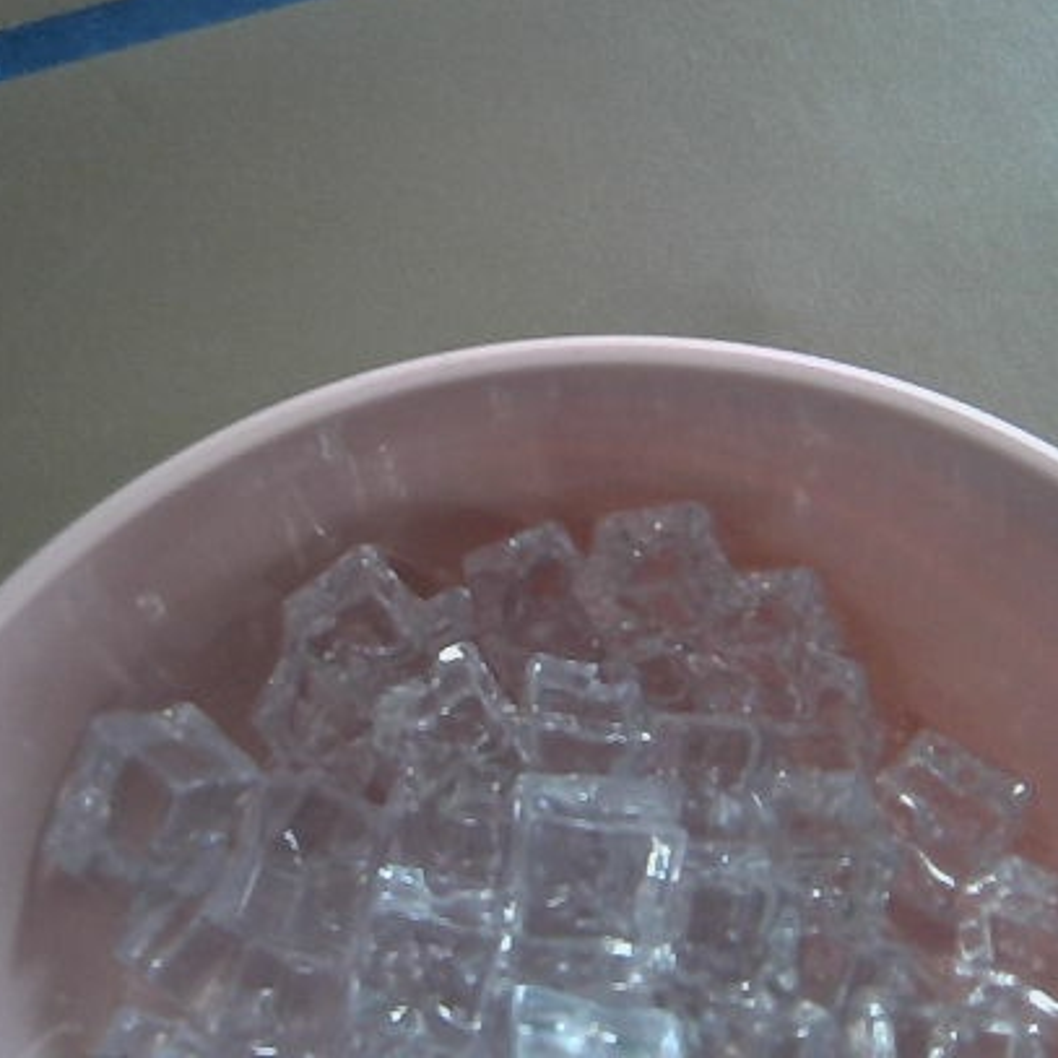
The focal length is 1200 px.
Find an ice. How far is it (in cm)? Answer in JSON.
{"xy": [955, 809], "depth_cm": 19.4}
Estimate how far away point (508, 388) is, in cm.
14.3
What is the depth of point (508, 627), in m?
0.197
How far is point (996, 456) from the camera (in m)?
0.138
